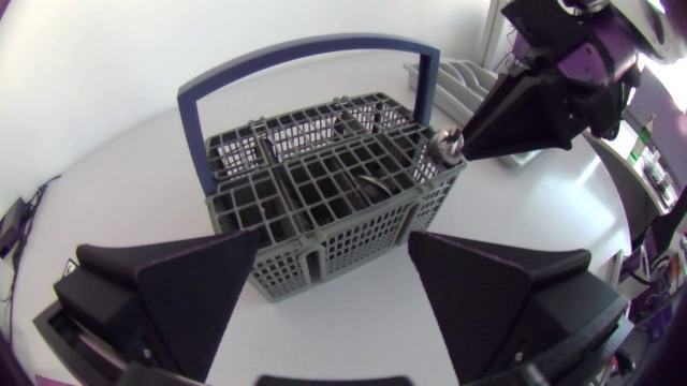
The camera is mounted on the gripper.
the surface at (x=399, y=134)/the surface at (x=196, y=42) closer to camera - the surface at (x=399, y=134)
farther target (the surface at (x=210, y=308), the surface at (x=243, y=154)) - the surface at (x=243, y=154)
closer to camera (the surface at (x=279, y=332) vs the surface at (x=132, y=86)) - the surface at (x=279, y=332)
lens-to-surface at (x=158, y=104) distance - 48 centimeters
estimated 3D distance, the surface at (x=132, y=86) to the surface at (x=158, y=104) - 9 centimeters
